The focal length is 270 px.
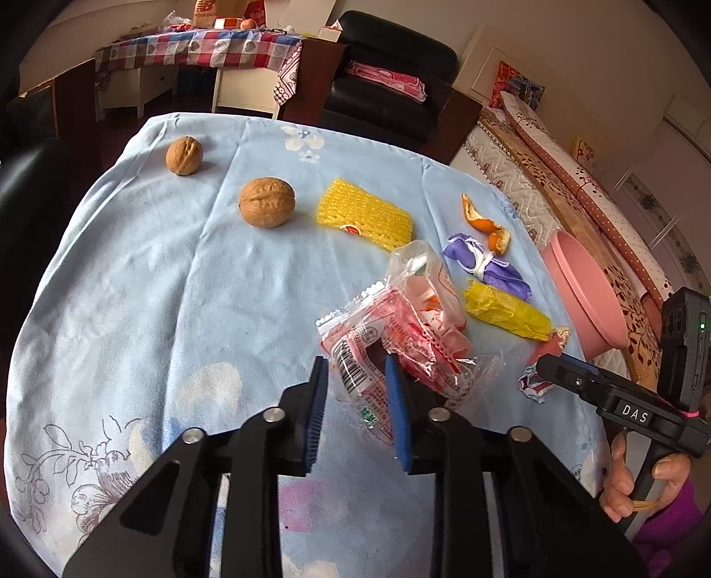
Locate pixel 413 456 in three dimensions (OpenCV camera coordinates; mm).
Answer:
(15, 43, 62)

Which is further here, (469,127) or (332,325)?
(469,127)

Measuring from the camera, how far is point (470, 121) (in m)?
1.090

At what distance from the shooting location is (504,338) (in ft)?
0.682

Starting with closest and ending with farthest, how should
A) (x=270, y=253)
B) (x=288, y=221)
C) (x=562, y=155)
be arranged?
(x=270, y=253) < (x=288, y=221) < (x=562, y=155)

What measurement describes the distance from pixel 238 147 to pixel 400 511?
31.1 cm

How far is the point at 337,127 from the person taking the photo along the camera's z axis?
1.156 metres

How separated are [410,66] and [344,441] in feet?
6.076

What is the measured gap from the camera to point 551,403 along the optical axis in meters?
0.185

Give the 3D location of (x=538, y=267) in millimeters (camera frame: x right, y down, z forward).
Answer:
(231, -33, 292)

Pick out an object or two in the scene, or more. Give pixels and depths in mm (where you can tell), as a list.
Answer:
- pale blue tablecloth (147, 285): 127 mm
- crumpled clear-and-red snack wrapper (400, 329)

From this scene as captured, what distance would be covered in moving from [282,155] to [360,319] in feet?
0.649

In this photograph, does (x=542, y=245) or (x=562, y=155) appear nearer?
(x=542, y=245)

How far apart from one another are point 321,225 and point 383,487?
0.179 metres

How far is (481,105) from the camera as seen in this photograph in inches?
39.73

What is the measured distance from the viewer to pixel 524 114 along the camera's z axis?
1.111 m

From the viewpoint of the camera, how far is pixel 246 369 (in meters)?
0.127

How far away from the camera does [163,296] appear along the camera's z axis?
0.422 ft
